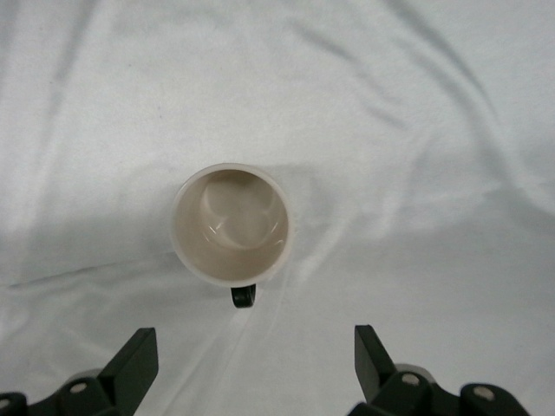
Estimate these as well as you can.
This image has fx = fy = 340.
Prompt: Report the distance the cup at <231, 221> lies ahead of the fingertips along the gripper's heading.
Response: Something like 16.4 cm.

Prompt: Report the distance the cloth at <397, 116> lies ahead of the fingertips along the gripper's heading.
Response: Something like 16.4 cm.

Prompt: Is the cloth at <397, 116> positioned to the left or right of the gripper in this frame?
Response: Looks like right.

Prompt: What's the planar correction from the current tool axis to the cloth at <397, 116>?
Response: Move 12.3 cm right and 12.8 cm up.

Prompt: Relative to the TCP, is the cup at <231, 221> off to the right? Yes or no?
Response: No

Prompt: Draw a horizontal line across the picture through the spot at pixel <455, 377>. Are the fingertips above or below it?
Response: In the picture, the fingertips are above the spot at pixel <455, 377>.

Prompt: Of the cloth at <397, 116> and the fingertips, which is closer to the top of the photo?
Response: The cloth at <397, 116> is closer to the top edge than the fingertips.

